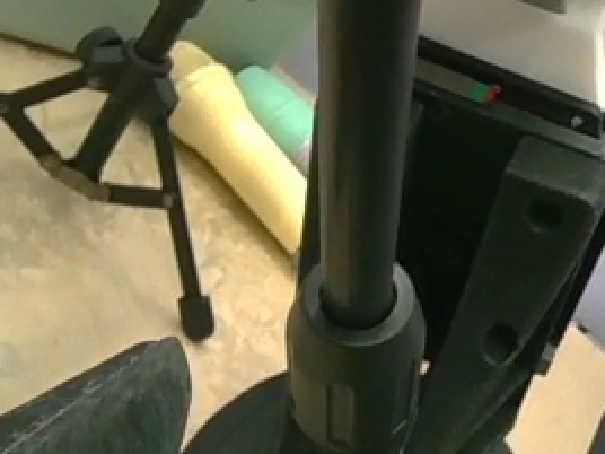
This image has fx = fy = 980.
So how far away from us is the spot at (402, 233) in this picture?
22.6 cm.
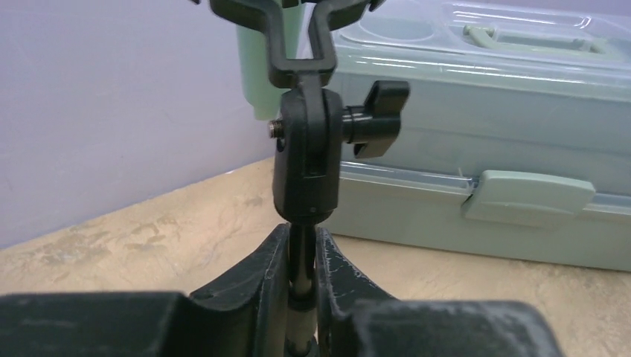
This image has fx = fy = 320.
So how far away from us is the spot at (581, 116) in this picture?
24.1 cm.
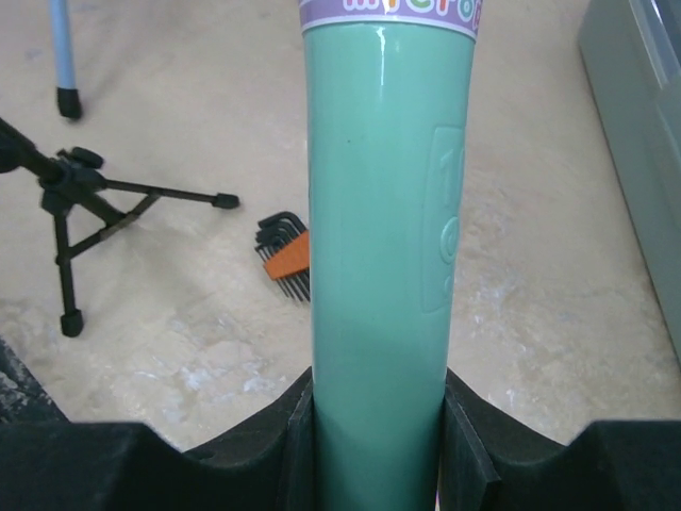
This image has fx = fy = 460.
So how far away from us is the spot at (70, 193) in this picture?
33.7 cm.
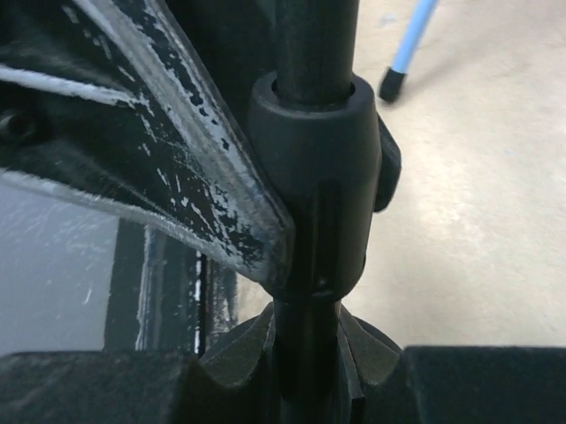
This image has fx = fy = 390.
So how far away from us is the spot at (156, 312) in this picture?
36.8 cm.
